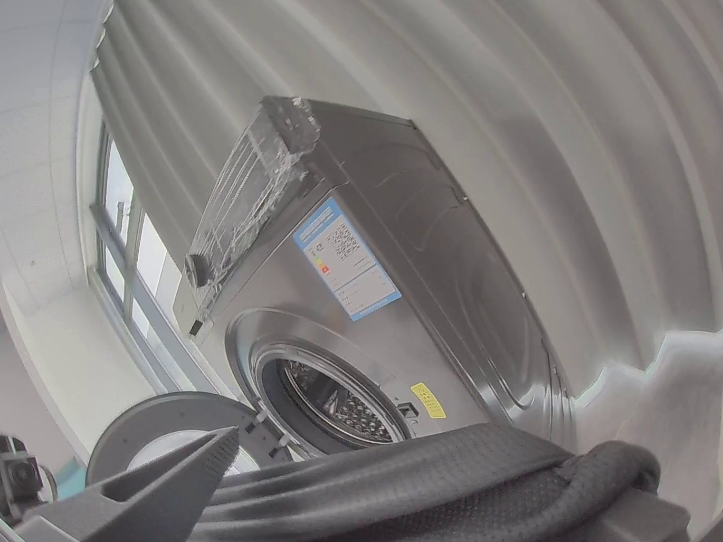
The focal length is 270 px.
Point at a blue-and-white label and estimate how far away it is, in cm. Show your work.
Position in the image: (341, 258)
Edges: (311, 215), (377, 309)
Apparent size = sqrt((377 - 311)**2 + (309 - 215)**2) = 115 px
True size ~ 11.0 cm
Depth = focal length * true size / apparent size = 270 * 11.0 / 115 = 25.8 cm
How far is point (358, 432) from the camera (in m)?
0.576
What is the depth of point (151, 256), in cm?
208.6
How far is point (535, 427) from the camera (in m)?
0.331
